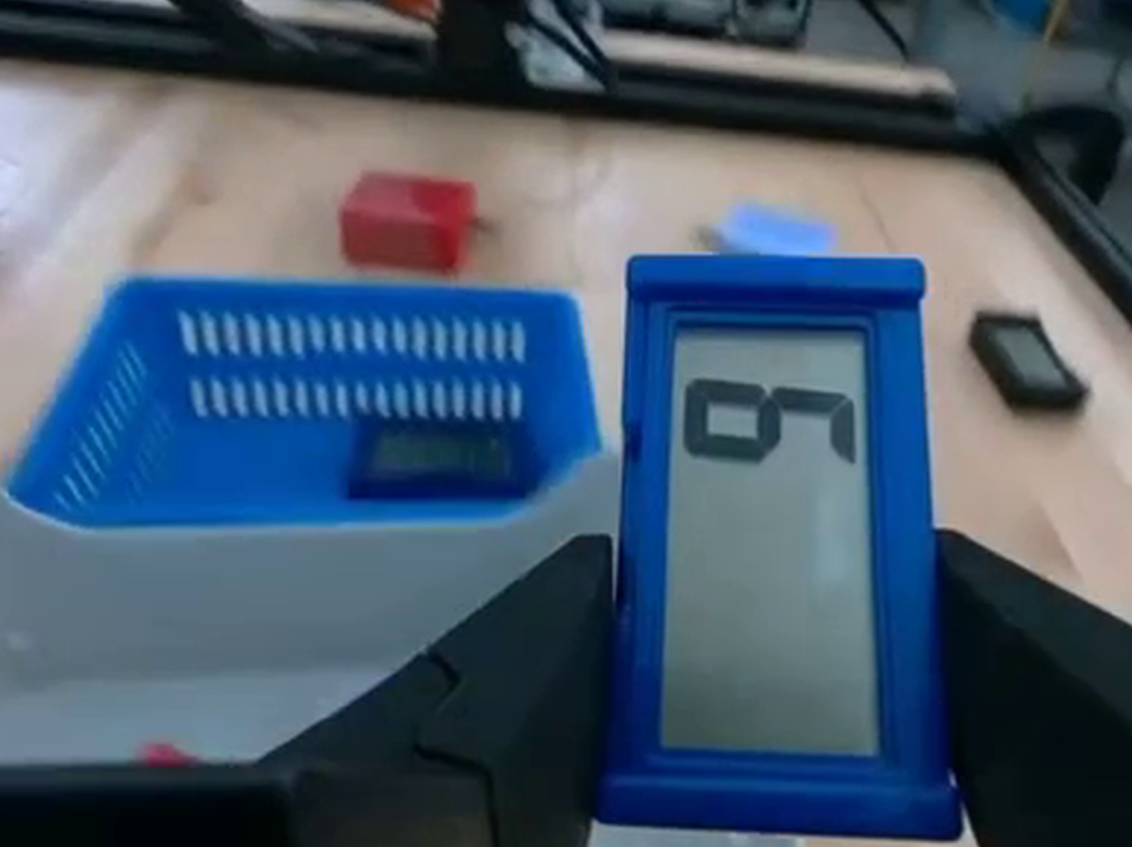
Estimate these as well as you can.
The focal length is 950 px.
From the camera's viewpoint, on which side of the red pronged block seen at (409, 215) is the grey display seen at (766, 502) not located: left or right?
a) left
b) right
a)

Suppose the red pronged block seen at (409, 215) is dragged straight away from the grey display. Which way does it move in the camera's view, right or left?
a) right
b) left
b)

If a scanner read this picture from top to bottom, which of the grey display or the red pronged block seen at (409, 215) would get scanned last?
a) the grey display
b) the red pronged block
a)

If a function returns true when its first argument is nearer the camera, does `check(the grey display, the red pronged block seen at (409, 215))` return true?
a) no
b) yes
b)

